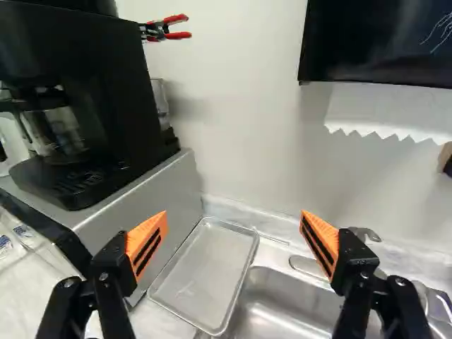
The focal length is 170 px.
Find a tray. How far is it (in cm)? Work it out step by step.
Position in the image: (198, 285)
Edge pixels: (177, 251), (240, 288)
Size in pixels = sqrt((240 - 177)**2 + (288 - 251)**2) = 73 px
Real size ~ 23.2 cm
Depth = focal length * real size / size in pixels = 170 * 23.2 / 73 = 54.0 cm
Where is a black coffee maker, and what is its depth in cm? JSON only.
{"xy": [74, 74], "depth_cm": 25.5}
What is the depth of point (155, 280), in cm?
48.2
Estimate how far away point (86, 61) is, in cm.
26.1
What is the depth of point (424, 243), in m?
0.47
